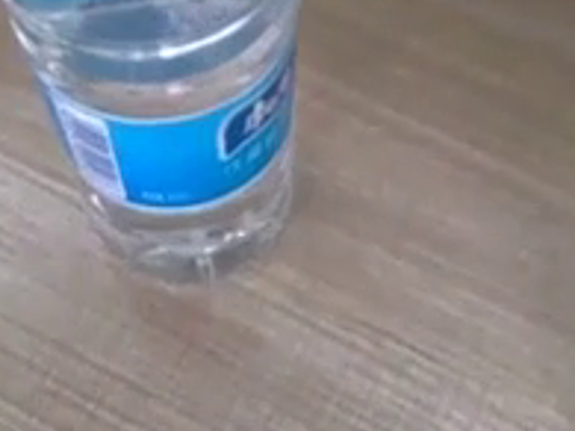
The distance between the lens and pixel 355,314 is 29.8 cm.
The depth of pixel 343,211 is 31.0 cm.
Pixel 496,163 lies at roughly 31.6 cm from the camera.
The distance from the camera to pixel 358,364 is 29.3 cm.
